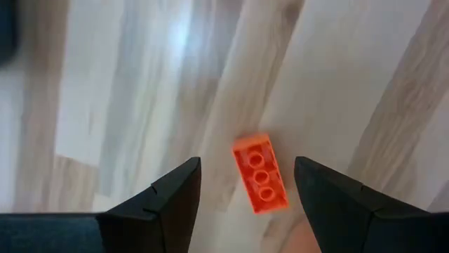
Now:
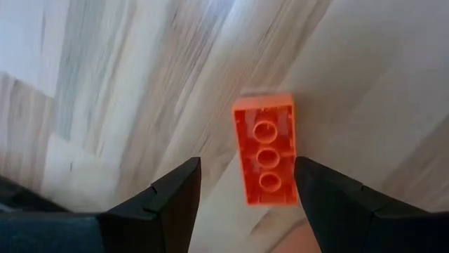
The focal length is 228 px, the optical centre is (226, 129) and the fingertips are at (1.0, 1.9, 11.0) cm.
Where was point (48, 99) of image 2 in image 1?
[93, 169]
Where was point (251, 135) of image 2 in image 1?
[247, 165]
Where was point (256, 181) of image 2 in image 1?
[257, 195]
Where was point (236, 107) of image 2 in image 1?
[234, 147]
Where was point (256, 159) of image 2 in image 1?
[254, 180]
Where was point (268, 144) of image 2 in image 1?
[259, 168]
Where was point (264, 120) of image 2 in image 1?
[253, 152]
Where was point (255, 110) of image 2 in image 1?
[246, 148]
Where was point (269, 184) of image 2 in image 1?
[267, 195]
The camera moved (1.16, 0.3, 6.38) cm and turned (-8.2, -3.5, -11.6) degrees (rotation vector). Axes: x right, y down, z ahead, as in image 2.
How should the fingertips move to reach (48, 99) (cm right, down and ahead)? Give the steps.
In image 1: (93, 169)
Lens distortion: small
Without the rotation = (93, 169) rotated by (8.2, 3.5, 11.6) degrees = (110, 110)
Parallax in x = 110 - 48 = 62 px
Pixels from centre = 110 - 226 = -116 px
Depth = (focal length · move right - pixels from centre · move ahead) / parallax = (228 · 1.16 - (-116) · 6.38) / 62 = (264.48 - (-740.08)) / 62 = 1004.56 / 62 = 16.2 cm
Right of the camera = (x - centre x) · depth / focal length = (48 - 226) · 16.2 / 228 = -12.6 cm
Down from the camera = (y - centre y) · depth / focal length = (99 - 129) · 16.2 / 228 = -2.1 cm
From the fingertips = (right, down, depth) - fingertips = (-12.6, -2.1, 16.2) - (1.0, 1.9, 11.0) = (-13.6, -4.0, 5.2) cm
Would closing now pinch that exact spot? no
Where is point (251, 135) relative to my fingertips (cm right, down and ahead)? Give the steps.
In image 1: (247, 165)
Lens distortion: small
Without the rotation = (247, 165) rotated by (8.2, 3.5, 11.6) degrees = (256, 137)
Parallax in x = 256 - 251 = 5 px, too small to triangulate
Estimated depth ≈ 12.6 cm
Right of the camera = (x - centre x) · depth / focal length = (251 - 226) · 12.6 / 228 = 1.4 cm
Down from the camera = (y - centre y) · depth / focal length = (135 - 129) · 12.6 / 228 = 0.3 cm
From the fingertips = (right, down, depth) - fingertips = (1.4, 0.3, 12.6) - (1.0, 1.9, 11.0) = (0.4, -1.6, 1.6) cm
Would closing now pinch that exact spot? no
